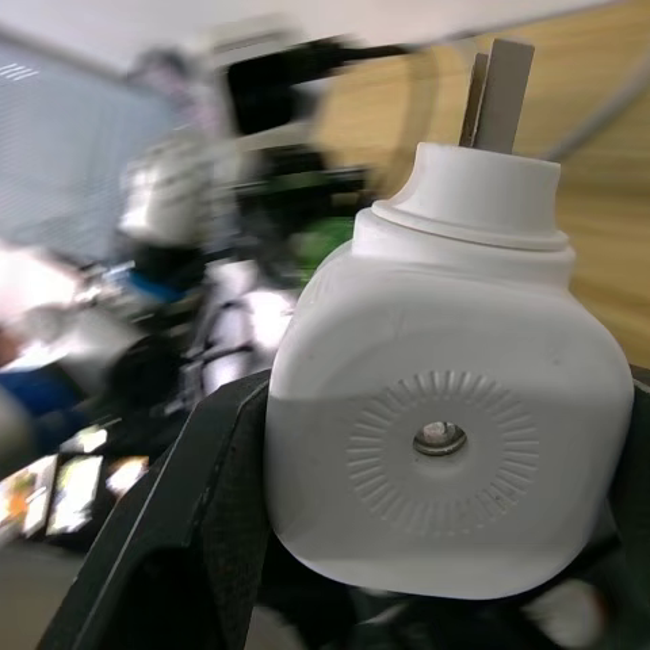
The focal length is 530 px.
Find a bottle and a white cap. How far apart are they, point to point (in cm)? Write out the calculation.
Bottle: at (448, 406), depth ≈ 7.9 cm
White cap: at (470, 195), depth ≈ 7.6 cm
Difference in the image plane ≈ 3.1 cm
Depth difference = 7.9 - 7.6 = 0.3 cm
Distance = √(difference in the image plane² + depth difference²) = √(3.1² + 0.3²) = 3.1 cm
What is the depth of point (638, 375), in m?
0.087
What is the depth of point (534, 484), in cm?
8.3
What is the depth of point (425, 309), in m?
0.074
